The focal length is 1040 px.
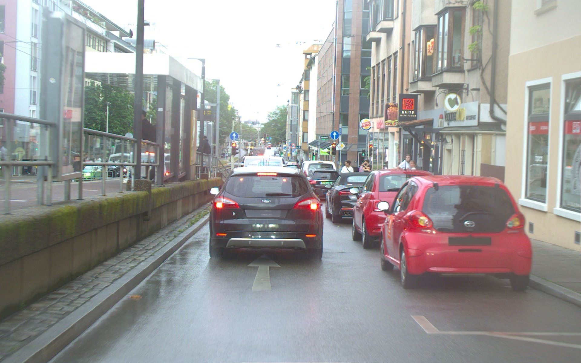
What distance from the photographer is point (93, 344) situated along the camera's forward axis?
29.3 ft

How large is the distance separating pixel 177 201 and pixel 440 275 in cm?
1000

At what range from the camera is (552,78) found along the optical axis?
822 inches

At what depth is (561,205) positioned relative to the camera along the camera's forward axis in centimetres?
1987

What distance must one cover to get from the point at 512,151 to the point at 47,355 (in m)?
20.8

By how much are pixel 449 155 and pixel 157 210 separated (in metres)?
17.5

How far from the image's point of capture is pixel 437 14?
34.4 metres

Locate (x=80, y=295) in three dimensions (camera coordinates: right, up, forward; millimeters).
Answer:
(-2189, -1228, 10887)

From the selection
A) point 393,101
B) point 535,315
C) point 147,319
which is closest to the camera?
point 147,319

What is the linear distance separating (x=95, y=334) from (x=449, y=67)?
22645 mm

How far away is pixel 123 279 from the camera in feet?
41.0

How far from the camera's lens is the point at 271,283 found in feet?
44.5

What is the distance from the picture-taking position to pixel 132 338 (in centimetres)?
924

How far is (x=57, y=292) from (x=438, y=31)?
84.5 feet

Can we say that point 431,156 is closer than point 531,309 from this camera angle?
No

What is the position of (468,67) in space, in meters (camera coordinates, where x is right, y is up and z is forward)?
(5.21, 3.19, 30.01)

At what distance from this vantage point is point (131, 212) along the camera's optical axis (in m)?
15.1

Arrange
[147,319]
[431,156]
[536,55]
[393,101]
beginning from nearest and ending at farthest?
[147,319]
[536,55]
[431,156]
[393,101]

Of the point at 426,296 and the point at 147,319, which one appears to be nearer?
the point at 147,319

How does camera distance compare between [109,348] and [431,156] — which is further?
[431,156]

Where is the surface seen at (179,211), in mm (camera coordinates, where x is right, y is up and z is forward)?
(-2458, -760, 23329)

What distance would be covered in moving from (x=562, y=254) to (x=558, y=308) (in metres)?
6.74

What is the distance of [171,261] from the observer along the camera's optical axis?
15900mm
